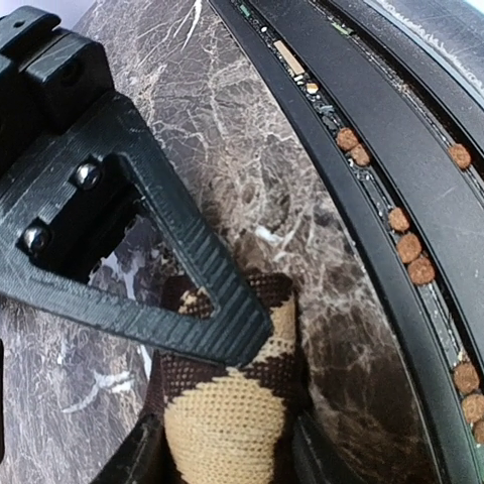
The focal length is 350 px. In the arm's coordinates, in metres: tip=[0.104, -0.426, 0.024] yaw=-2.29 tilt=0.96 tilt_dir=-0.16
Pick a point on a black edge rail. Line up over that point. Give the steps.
Black edge rail: pixel (450, 436)
Spot straight below the gripper: (224, 423)
Offset right in the picture ≈ 0.060 m
Offset up in the picture ≈ -0.008 m
Picture right, in the arm's axes = (cos(yaw), sin(yaw)) = (cos(-2.29), sin(-2.29)) = (-0.659, -0.752)
Picture up, in the arm's axes = (-sin(yaw), cos(yaw)) = (0.752, -0.659)
Move = offset right × picture right + offset up × picture up = 0.060 × (-0.659, -0.752) + (-0.008) × (0.752, -0.659) = (-0.046, -0.040) m
New position = tip + move = (0.104, -0.426) + (-0.046, -0.040) = (0.058, -0.466) m
Distance to move = √((-0.046)² + (-0.040)²) = 0.061 m
Lined up before moving (within 0.02 m)? 0.061 ≥ 0.02, so no
